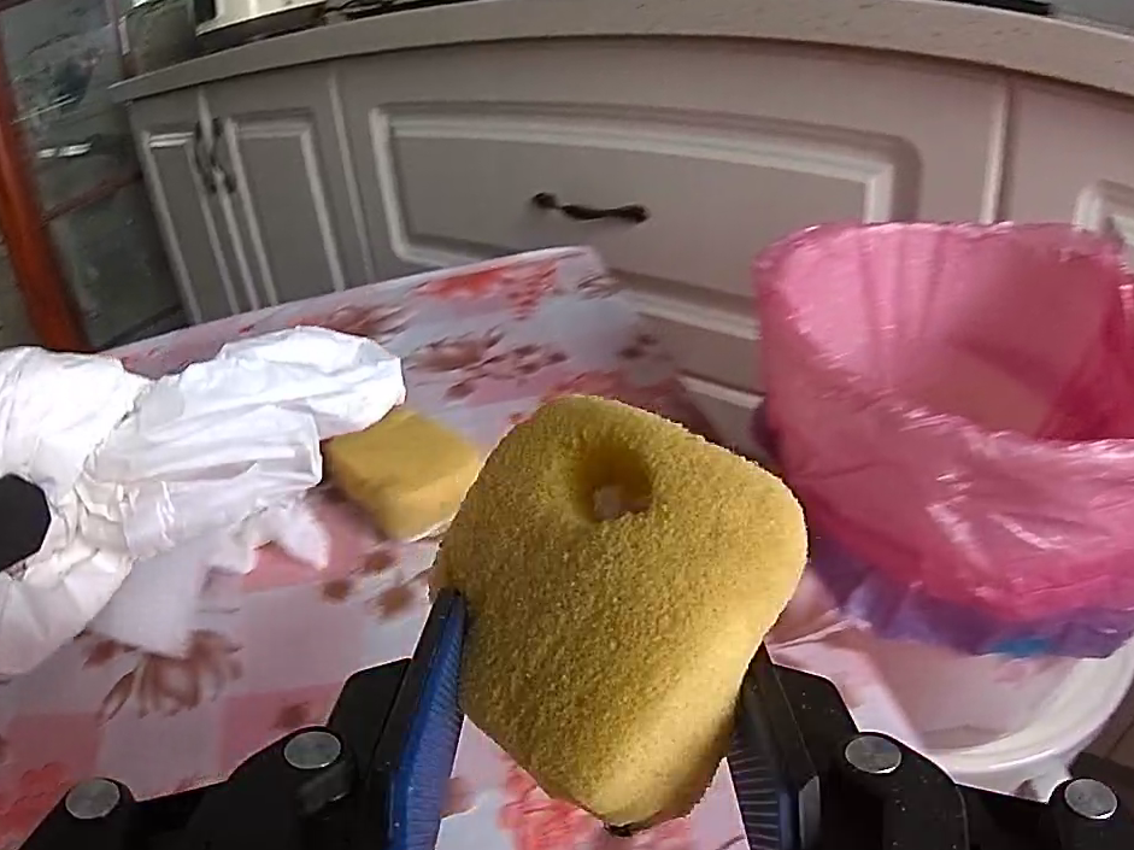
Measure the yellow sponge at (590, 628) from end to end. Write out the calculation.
True size ≈ 5.3 cm
Edge pixels: (524, 767), (686, 430)
Apparent size = √((686 − 524)² + (767 − 430)²) = 374 px
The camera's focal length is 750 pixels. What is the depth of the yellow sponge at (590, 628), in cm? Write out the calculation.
Distance from the camera = focal length × true size / apparent size = 750 × 5.3 / 374 = 10.6 cm
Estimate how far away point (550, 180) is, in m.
0.698
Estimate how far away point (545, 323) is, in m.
0.470
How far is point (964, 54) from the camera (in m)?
0.390
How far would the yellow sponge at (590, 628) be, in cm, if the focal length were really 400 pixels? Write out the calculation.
Distance from the camera = focal length × true size / apparent size = 400 × 5.3 / 374 = 5.7 cm
